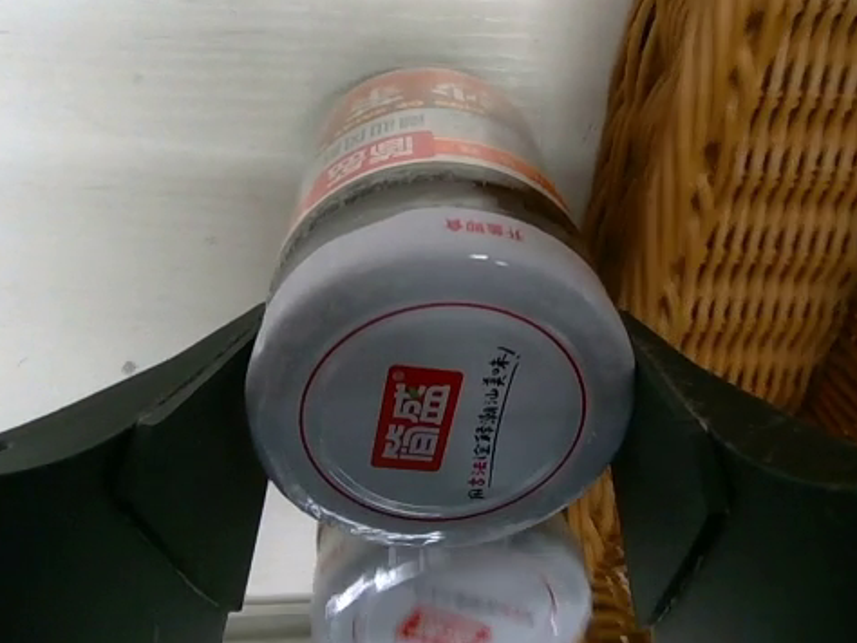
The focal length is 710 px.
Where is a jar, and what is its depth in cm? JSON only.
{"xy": [505, 604], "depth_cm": 15.1}
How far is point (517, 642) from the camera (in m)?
0.16
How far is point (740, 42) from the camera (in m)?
0.13
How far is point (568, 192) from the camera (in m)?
0.21
